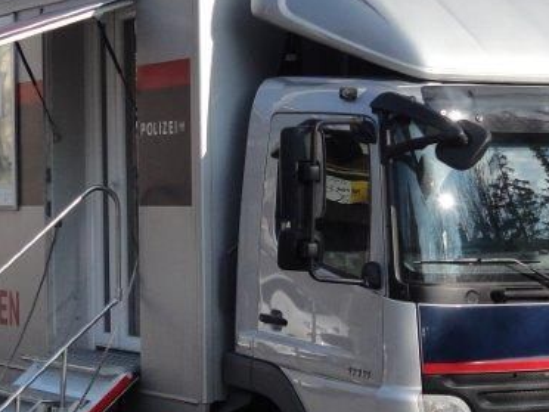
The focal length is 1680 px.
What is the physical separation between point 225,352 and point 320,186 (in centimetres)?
128

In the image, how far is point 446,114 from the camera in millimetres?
7822

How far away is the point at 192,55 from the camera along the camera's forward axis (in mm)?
9088

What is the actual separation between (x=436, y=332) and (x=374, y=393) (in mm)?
427

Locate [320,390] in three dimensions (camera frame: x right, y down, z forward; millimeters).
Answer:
(229, 909, 8262)

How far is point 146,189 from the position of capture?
379 inches

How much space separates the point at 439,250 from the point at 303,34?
155cm

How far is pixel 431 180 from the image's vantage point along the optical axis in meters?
7.92

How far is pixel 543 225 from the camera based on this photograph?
807cm

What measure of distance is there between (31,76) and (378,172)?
3630mm

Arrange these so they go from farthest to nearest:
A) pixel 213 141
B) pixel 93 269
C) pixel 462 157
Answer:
pixel 93 269 → pixel 213 141 → pixel 462 157

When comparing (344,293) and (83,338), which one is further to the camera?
(83,338)

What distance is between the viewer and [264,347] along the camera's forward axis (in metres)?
8.72

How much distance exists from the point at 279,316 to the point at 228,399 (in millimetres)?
669

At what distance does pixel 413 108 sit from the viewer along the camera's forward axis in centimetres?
774

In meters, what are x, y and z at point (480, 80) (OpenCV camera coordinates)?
(1.01, -0.62, 8.25)

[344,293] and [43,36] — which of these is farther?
[43,36]

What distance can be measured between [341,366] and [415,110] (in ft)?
4.35

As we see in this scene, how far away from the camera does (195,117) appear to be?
29.7ft

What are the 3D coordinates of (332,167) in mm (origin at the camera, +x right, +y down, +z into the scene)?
(286, -188, 8222)

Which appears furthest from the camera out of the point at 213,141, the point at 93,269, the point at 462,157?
the point at 93,269

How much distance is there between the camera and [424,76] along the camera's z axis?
26.7 ft
